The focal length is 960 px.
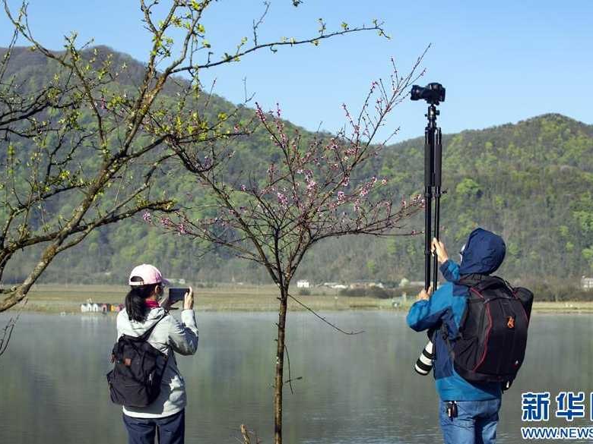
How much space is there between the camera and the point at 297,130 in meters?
6.74

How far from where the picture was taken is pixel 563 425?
1712cm

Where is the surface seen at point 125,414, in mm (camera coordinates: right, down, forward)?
(-772, 870, 4331)

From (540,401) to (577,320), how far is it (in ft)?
102

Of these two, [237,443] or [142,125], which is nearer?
[142,125]

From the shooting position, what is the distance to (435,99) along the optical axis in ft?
16.2

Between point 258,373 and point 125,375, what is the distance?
20386 mm

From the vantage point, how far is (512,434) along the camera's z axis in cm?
1568

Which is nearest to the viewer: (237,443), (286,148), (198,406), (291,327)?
(286,148)

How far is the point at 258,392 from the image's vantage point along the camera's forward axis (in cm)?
2073

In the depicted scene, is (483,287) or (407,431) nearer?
(483,287)

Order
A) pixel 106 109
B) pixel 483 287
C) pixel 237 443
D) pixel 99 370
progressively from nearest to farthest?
pixel 483 287 < pixel 106 109 < pixel 237 443 < pixel 99 370

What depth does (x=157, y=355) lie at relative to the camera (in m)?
4.23

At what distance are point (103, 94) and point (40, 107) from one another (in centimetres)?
49

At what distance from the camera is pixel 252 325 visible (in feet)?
141

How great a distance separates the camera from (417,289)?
79325mm

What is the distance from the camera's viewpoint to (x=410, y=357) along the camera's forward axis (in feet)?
95.1

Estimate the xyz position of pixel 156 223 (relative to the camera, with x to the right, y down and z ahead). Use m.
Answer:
(-1.14, 0.01, 7.81)

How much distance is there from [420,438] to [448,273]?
11.7 metres

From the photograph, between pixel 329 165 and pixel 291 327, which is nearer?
pixel 329 165

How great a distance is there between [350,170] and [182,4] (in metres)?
1.93

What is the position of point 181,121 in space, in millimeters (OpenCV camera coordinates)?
(-639, -561, 5316)

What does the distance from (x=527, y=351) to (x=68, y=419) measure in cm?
1769
